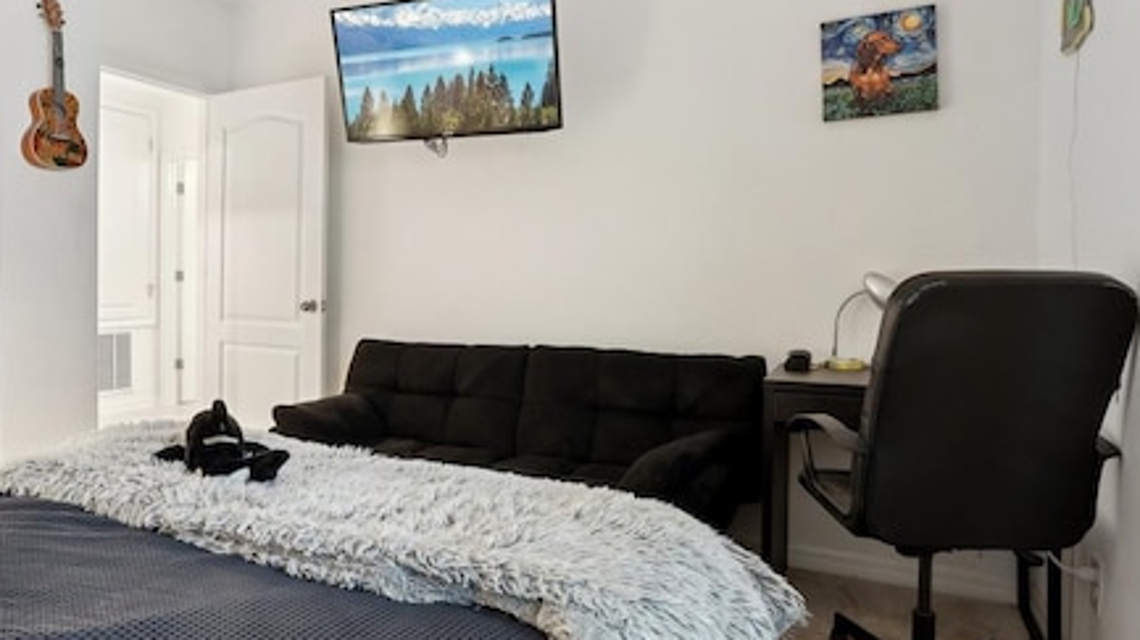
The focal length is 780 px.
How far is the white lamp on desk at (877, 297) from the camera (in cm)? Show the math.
Opposite edges: (875, 272), (839, 371)
True size ≈ 36.8 cm
Size in the image = √((875 - 839)² + (371 - 272)²) = 105 px
Depth = focal length × true size / size in the image = 780 × 36.8 / 105 = 273.4 cm
